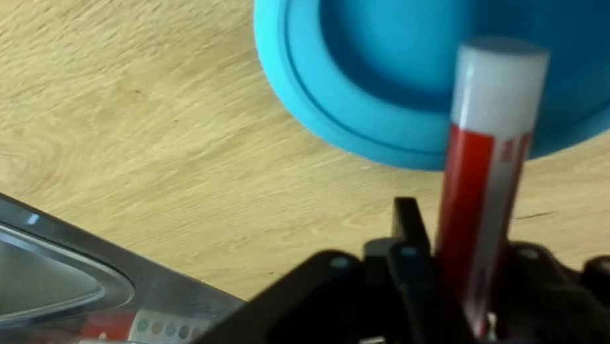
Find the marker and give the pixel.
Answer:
(475,194)

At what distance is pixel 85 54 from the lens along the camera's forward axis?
218mm

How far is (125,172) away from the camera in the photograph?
0.971 feet

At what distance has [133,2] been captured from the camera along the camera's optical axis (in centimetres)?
19.4

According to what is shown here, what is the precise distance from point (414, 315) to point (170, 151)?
8.23 inches

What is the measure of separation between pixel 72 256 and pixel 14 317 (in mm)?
232

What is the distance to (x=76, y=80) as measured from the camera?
232 millimetres

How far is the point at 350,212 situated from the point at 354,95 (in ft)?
0.631

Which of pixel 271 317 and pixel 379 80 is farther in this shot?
pixel 379 80

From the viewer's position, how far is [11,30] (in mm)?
211

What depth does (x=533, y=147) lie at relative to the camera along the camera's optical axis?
136 millimetres

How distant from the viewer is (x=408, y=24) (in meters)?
0.134

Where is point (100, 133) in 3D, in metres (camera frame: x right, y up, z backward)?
(-0.106, 0.020, -0.265)

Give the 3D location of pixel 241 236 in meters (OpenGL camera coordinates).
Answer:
(-0.046, -0.047, -0.358)

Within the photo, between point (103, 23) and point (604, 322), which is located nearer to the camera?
point (604, 322)

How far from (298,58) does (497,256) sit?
72 mm

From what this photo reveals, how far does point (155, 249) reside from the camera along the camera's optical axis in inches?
15.24
